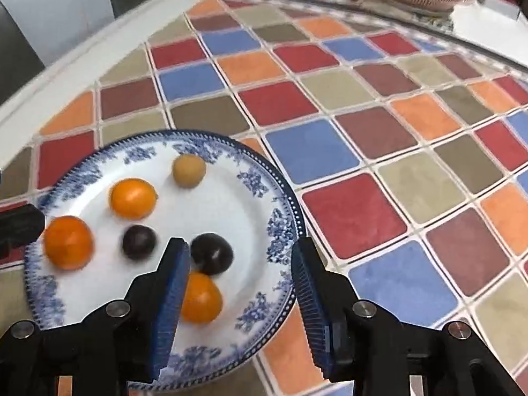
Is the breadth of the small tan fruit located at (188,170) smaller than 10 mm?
No.

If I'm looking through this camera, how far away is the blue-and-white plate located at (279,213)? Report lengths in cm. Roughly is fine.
24 cm.

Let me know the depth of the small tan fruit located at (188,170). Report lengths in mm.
259 mm.

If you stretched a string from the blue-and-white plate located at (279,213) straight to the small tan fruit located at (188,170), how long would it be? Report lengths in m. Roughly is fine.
0.08 m.

